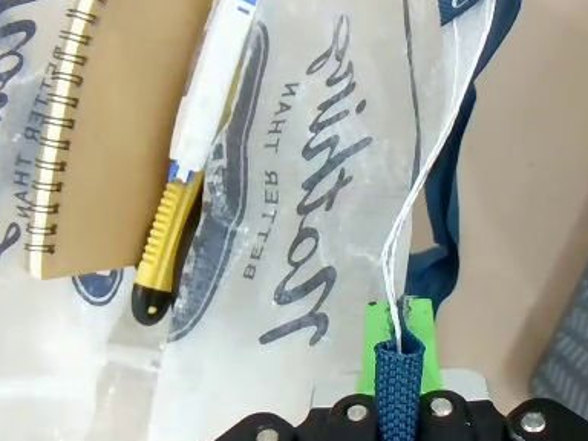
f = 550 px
I want to know how far the spot at (565, 259) is from the spot at (521, 372). Report lengths in inches. Digits only. Answer: 3.1
What's the depth to the spot at (509, 94) (inches)? Digits only. Answer: 12.6
If I'm looking through this camera, how far away is the spot at (550, 186) (inches)? Digits only. Answer: 12.7
distance camera the spot at (521, 372)
Report lengths in inches. Digits only. Answer: 12.6
Tell me the distance from the camera to the spot at (565, 259). Report lengths in inches. Digits only. Answer: 12.7
Find the depth of the spot at (455, 331). Report lengths in inches. Digits only. Answer: 12.7
